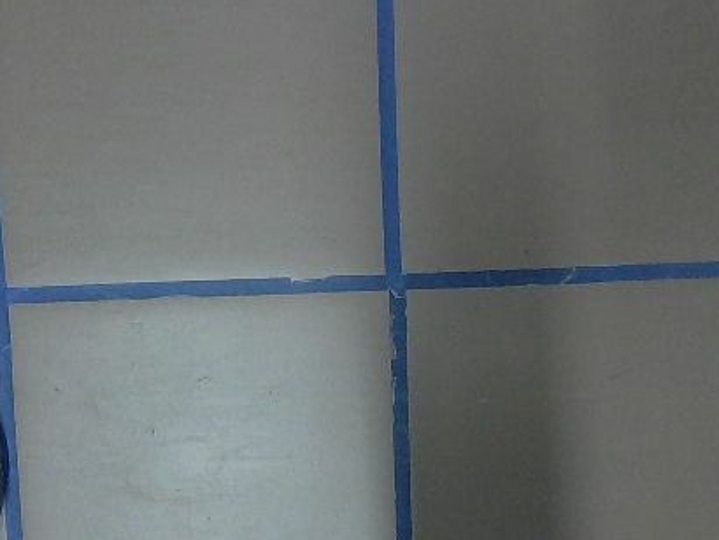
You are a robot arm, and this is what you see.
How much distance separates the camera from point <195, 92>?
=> Around 19.0 inches
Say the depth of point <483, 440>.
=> Around 19.4 inches
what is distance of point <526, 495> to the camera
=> Around 19.4 inches
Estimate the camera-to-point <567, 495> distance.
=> Around 19.4 inches
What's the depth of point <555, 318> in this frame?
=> Around 19.3 inches
